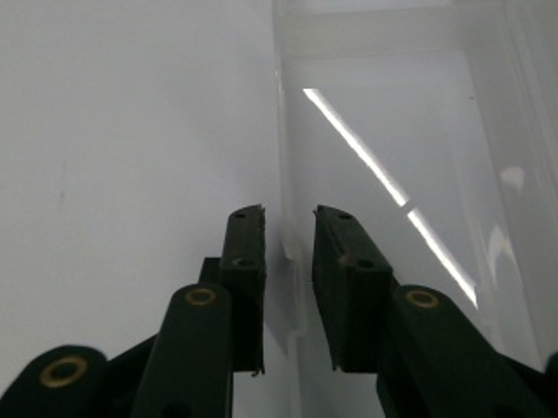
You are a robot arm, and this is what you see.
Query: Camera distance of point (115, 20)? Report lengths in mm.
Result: About 152 millimeters from the camera.
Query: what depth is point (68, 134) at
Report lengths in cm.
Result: Point (68, 134) sits about 13.5 centimeters away.
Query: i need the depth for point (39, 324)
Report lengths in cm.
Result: 11.4 centimeters or so.
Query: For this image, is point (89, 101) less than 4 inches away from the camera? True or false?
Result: False
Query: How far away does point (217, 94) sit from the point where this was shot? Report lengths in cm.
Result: Roughly 14.0 centimeters from the viewpoint.
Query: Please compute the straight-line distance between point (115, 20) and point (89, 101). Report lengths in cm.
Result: roughly 4.0 centimeters
